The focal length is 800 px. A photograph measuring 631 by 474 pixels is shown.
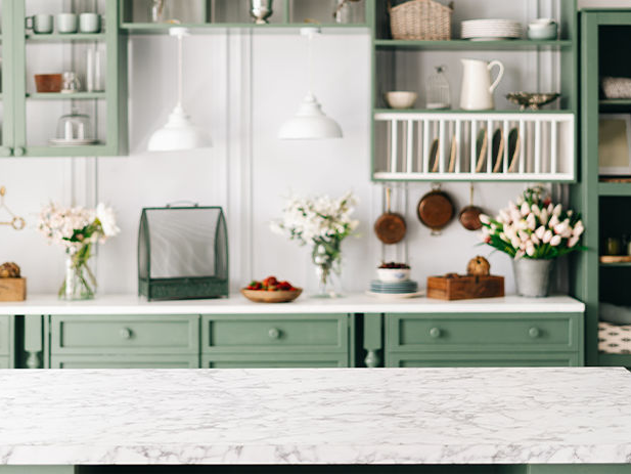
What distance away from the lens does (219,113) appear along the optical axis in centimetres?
439

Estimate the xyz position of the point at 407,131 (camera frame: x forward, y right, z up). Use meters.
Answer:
(4.16, 0.48, 0.54)

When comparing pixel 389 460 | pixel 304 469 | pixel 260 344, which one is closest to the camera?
pixel 389 460

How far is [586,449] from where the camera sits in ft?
5.45

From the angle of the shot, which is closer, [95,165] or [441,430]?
[441,430]

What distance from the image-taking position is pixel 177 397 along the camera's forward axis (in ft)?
6.79

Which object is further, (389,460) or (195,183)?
(195,183)

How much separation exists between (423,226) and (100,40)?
2.00 meters

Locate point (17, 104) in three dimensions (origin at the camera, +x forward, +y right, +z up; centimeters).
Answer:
(400, -149, 66)

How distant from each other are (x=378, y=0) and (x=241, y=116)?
96cm

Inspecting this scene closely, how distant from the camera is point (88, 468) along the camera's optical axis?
182 cm

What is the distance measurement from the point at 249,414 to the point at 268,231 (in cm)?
256

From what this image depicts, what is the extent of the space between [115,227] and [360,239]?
1325mm

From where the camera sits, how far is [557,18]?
4.37 metres

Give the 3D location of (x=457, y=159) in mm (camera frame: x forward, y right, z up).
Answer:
(4104, 725, 396)

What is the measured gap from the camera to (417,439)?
171 cm

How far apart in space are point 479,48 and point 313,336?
71.0 inches

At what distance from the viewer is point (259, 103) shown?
4387 mm

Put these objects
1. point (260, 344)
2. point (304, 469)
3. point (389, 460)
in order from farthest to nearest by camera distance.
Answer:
point (260, 344) > point (304, 469) > point (389, 460)

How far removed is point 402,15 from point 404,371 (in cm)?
226

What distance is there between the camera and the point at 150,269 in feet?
13.2

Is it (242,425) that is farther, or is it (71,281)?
(71,281)

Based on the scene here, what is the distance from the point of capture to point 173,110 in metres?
4.35
